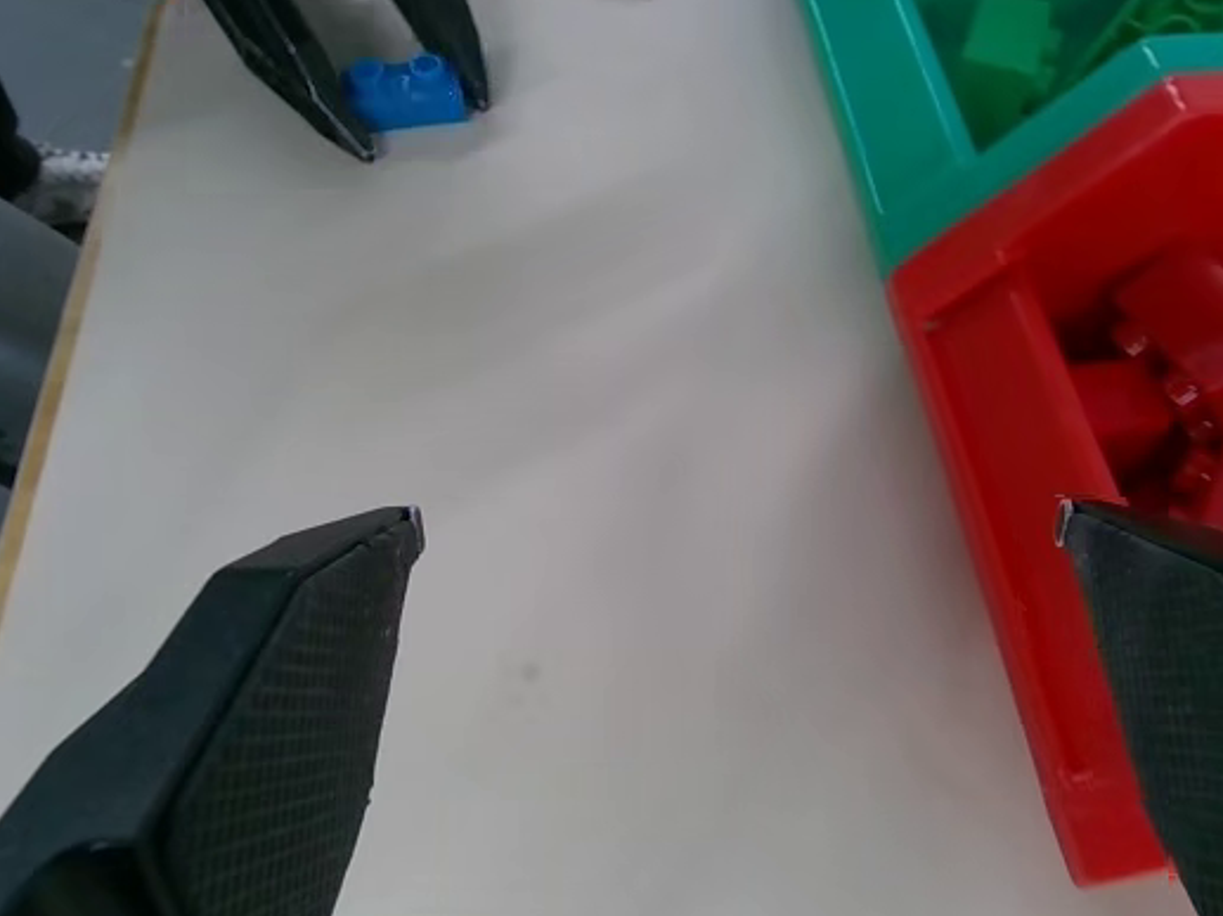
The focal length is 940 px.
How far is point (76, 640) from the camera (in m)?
0.179
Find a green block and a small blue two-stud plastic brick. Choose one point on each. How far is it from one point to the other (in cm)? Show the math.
Green block: at (1006, 67), depth ≈ 22.5 cm
Small blue two-stud plastic brick: at (412, 93), depth ≈ 24.7 cm
Offset in the image plane ≈ 15.1 cm
Depth offset = 24.7 - 22.5 = 2.2 cm
Straight-line distance = √(offset in the image plane² + depth offset²) = √(15.1² + 2.2²) = 15.3 cm
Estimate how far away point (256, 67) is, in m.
0.242
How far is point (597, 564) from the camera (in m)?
0.191
